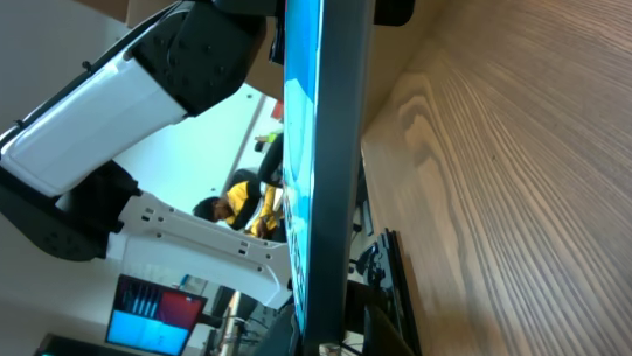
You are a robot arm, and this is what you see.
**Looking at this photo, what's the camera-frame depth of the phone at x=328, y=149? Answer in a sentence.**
Along the camera's viewing axis, the phone at x=328, y=149 is 2.2 inches out.

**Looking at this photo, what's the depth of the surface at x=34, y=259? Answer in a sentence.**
Along the camera's viewing axis, the surface at x=34, y=259 is 132.2 inches out.

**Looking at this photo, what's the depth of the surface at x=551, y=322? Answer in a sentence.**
Along the camera's viewing axis, the surface at x=551, y=322 is 11.5 inches out.

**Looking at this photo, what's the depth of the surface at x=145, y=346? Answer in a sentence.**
Along the camera's viewing axis, the surface at x=145, y=346 is 69.5 inches out.

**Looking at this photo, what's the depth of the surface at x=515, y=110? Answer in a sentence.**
Along the camera's viewing axis, the surface at x=515, y=110 is 17.0 inches out.

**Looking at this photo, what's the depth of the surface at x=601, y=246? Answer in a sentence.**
Along the camera's viewing axis, the surface at x=601, y=246 is 10.9 inches out.

